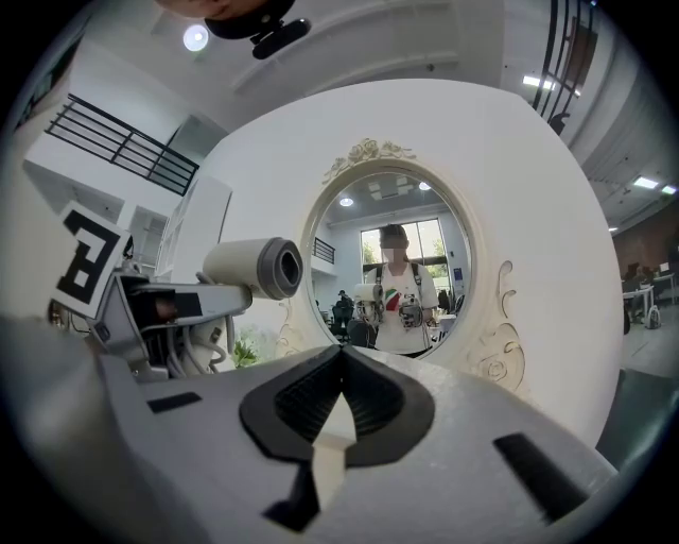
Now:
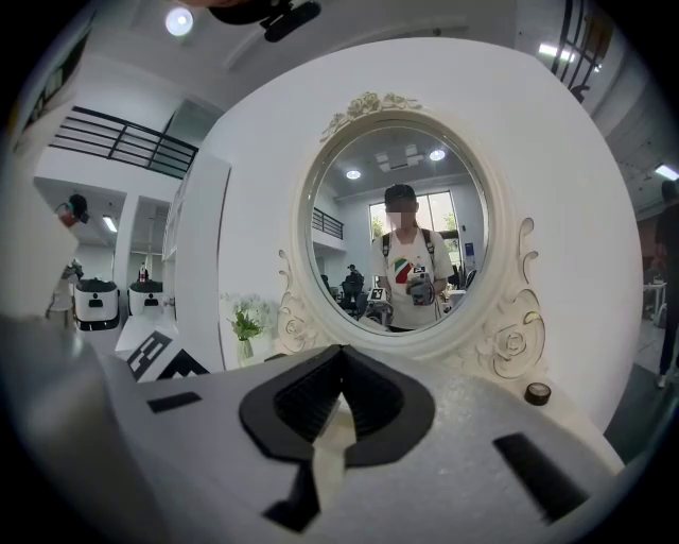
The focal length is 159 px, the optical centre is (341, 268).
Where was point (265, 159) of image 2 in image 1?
[266, 190]
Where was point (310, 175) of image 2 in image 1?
[311, 214]
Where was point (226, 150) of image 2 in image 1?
[226, 174]
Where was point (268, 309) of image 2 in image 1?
[266, 339]
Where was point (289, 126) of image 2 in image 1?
[290, 160]
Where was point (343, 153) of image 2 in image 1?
[342, 192]
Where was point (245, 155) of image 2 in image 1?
[246, 183]
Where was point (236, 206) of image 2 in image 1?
[235, 232]
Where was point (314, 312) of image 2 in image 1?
[314, 341]
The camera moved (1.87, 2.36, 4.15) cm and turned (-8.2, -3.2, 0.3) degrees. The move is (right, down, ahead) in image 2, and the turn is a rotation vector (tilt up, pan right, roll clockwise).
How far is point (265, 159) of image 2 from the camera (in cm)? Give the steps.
In image 1: (266, 190)
Lens distortion: too large to triangulate
Depth ≈ 61.7 cm
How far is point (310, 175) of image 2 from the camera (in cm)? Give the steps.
In image 1: (311, 214)
Lens distortion: too large to triangulate
Depth ≈ 43.5 cm
